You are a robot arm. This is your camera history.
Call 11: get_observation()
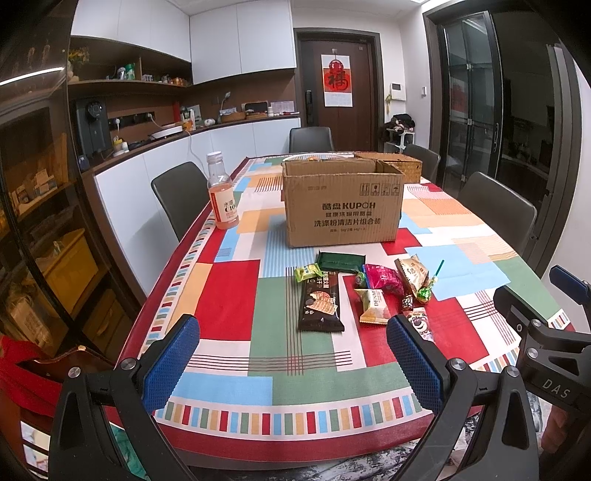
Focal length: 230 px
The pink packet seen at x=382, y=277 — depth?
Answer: It's about 33.1 centimetres away.
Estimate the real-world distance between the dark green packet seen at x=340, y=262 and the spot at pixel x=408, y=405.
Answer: Estimated: 27.4 centimetres.
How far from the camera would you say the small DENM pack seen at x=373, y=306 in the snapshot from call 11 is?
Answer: Close to 29.4 centimetres.
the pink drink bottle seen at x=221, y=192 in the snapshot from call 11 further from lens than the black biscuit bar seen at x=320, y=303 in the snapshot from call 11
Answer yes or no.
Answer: yes
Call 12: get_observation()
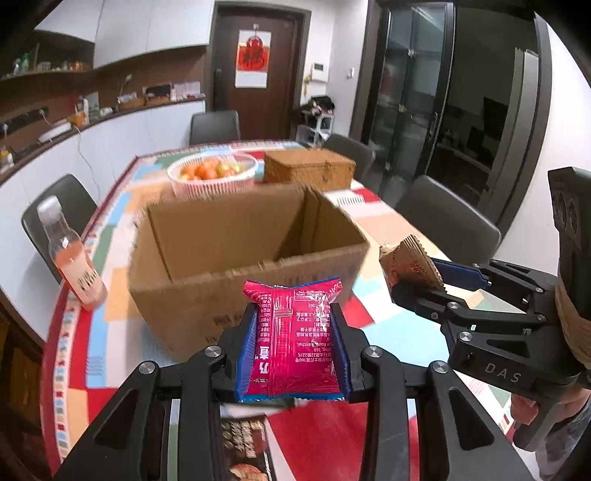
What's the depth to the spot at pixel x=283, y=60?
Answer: Estimated at 179.6 centimetres.
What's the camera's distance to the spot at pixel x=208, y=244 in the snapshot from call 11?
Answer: 51.0 centimetres or so.
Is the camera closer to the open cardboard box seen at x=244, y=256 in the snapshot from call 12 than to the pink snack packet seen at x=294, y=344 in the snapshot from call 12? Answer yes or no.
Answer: no
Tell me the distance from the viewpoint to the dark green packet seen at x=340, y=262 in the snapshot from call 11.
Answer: 41.2 centimetres or so.
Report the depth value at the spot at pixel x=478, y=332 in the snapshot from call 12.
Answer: I'd say 8.6 centimetres.
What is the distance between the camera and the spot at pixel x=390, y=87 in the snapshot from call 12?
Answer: That's 135.9 centimetres.
